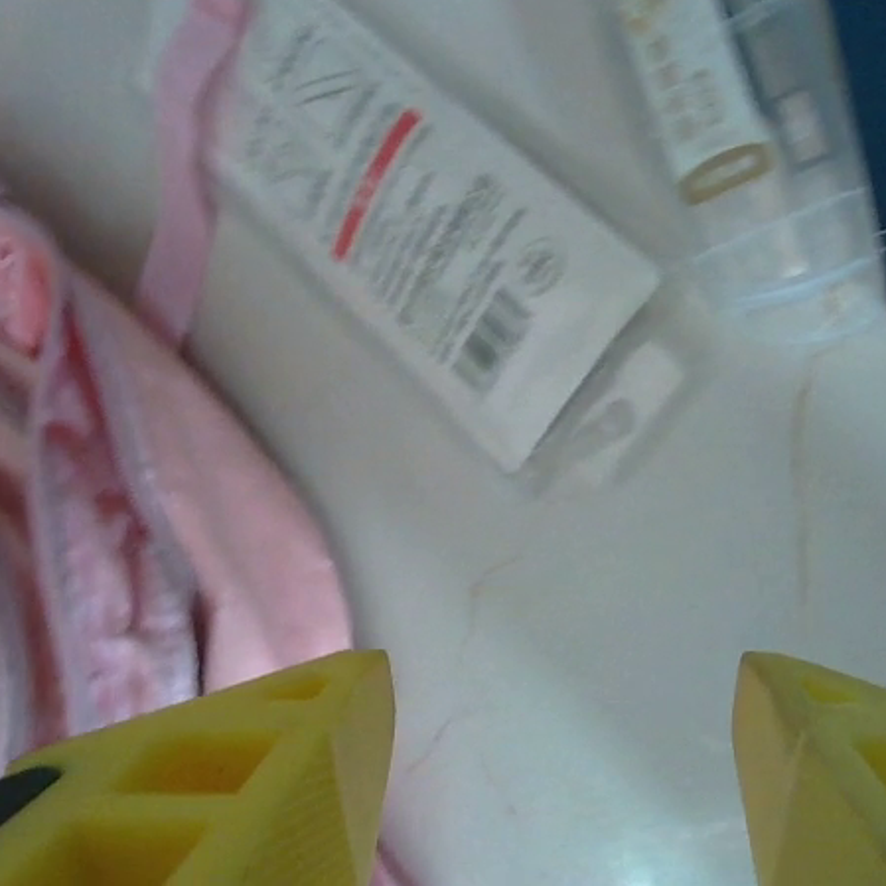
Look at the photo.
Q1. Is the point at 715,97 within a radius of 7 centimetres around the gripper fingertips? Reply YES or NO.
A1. NO.

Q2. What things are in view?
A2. Pink fabric pouch or bag, white package with a barcode, clear plastic packaging

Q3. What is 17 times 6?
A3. 17 times 6 is 102.

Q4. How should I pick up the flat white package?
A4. Grip it gently by its two long edges so the card doesn't bend.

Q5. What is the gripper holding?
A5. Nothing

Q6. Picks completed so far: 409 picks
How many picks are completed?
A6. 409 picks

